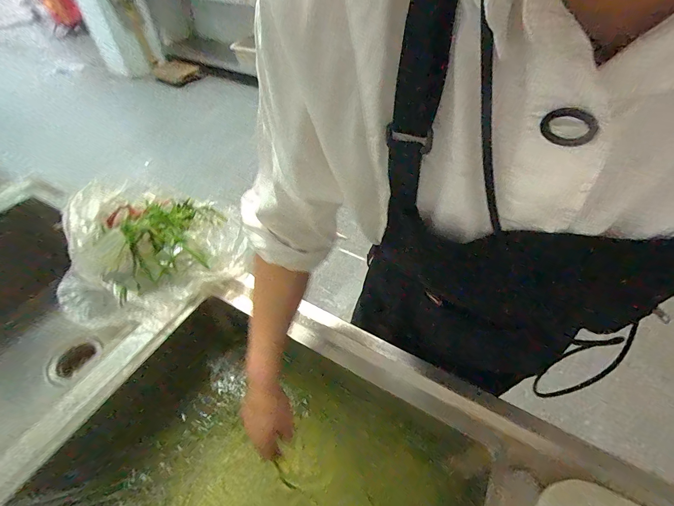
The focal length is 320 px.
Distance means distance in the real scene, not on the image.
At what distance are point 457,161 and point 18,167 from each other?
933 millimetres

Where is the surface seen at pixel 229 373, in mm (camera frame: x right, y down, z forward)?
(-206, 230, 613)

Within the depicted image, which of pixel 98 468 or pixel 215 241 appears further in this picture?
pixel 215 241

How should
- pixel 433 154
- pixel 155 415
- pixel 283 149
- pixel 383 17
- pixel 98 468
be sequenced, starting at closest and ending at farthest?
pixel 383 17 < pixel 433 154 < pixel 283 149 < pixel 98 468 < pixel 155 415

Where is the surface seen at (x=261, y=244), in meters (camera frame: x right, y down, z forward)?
(-0.096, -0.011, 0.406)

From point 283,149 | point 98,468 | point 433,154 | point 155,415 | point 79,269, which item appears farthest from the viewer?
point 79,269

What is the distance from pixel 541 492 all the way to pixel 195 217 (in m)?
0.73

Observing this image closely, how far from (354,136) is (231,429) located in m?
0.54

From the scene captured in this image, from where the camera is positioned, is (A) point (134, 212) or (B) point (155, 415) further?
(A) point (134, 212)

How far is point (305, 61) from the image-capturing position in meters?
0.20

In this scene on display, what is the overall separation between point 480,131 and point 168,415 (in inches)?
24.04

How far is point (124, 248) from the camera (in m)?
0.59

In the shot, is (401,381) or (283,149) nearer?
(283,149)

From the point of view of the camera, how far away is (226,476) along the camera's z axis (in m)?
0.51

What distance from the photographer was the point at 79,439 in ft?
1.45

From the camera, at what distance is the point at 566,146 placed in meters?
0.17

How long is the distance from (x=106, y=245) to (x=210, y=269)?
19.3 centimetres

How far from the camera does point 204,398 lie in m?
0.57

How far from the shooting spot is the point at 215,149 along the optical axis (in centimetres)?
158.5

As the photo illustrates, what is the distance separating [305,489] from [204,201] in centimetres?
65.9

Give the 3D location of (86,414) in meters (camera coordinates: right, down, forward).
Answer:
(-0.355, 0.228, 0.451)

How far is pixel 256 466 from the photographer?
0.52 meters

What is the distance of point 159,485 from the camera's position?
0.48 metres
